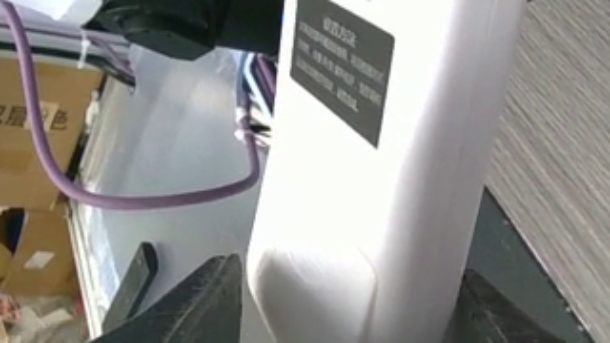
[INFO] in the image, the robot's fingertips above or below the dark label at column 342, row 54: Below.
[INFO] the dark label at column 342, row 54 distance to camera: 117mm.
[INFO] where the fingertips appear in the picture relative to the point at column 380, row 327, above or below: Above.
